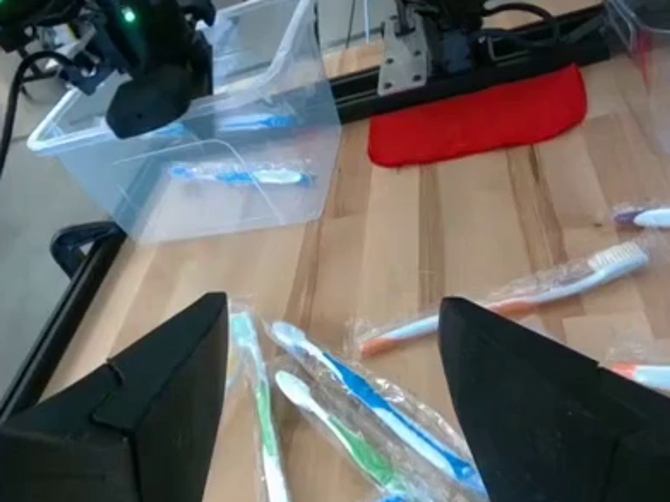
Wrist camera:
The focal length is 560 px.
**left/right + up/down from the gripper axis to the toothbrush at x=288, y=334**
0.3 inches left; 6.0 inches down

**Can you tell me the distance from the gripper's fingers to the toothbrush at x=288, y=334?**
Around 11.3 inches

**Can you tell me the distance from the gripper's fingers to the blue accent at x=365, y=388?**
Around 9.8 inches

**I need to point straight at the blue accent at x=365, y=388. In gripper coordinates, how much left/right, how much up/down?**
1.5 inches right; 6.2 inches down

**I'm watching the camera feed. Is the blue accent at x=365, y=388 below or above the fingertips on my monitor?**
Below

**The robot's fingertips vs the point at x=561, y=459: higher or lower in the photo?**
Higher

